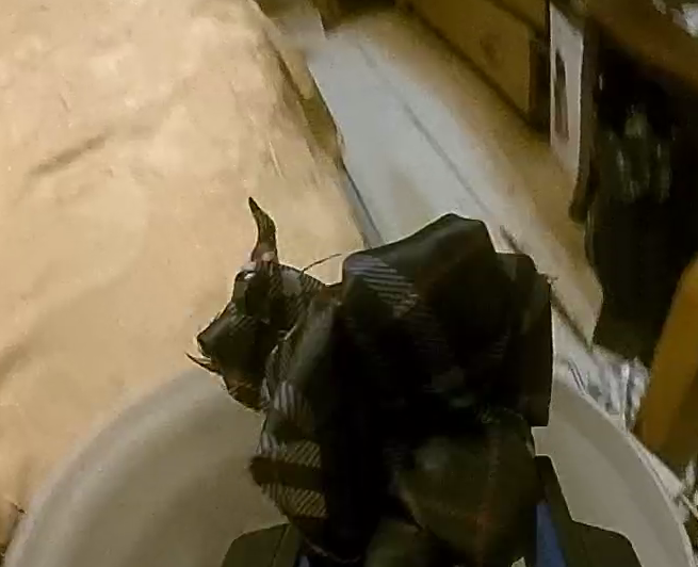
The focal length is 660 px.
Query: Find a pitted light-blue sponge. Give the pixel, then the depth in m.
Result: Pitted light-blue sponge not visible.
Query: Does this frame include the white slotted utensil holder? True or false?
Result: False.
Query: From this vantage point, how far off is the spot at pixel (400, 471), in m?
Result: 0.100 m.
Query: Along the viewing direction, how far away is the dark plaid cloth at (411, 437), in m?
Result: 0.104 m.
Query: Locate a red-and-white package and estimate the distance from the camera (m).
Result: Not in the image.
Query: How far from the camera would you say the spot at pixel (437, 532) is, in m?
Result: 0.093 m.
